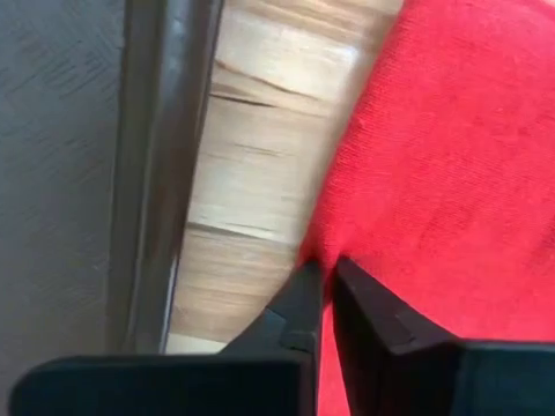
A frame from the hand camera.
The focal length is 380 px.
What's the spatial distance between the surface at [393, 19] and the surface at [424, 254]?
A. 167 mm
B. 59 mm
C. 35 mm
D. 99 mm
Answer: B.
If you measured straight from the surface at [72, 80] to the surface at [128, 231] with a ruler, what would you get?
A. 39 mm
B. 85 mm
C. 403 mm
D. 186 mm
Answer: A.
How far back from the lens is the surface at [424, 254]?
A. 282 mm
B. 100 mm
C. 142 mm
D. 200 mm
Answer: B.
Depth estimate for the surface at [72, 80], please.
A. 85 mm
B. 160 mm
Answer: A.
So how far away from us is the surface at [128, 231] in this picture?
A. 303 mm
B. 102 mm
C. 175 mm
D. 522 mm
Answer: B.
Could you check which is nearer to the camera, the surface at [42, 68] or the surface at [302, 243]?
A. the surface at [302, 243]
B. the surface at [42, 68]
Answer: B.
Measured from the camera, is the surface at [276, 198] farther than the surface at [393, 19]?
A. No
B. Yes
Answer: B.
